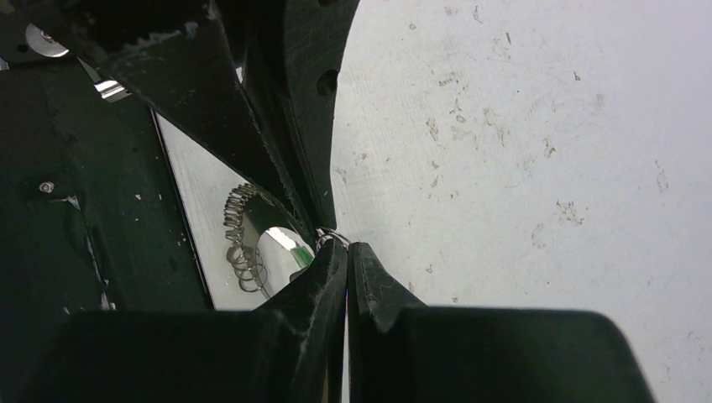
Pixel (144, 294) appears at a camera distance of 26.3 cm.
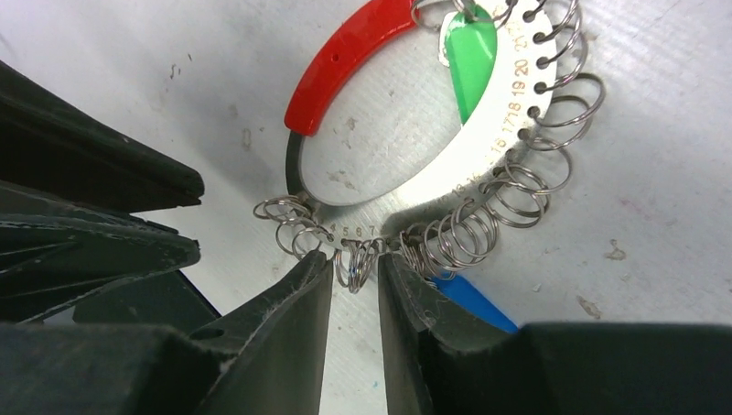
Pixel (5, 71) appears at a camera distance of 12.0 cm.
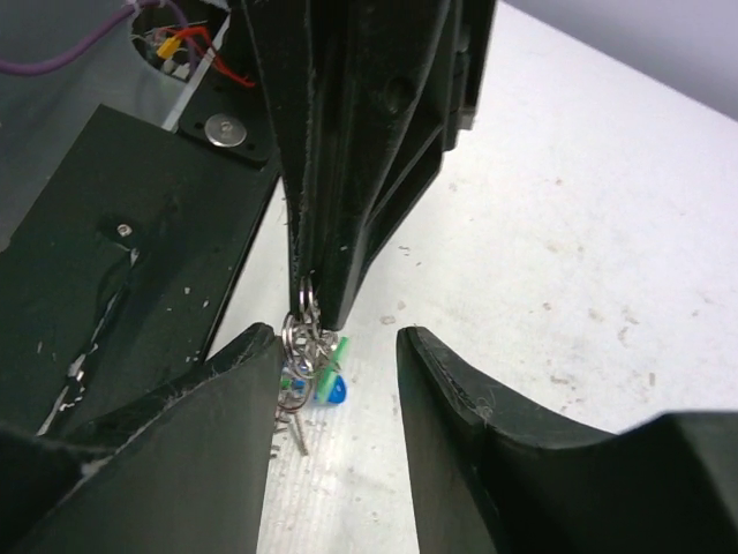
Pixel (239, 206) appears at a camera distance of 35.8 cm.
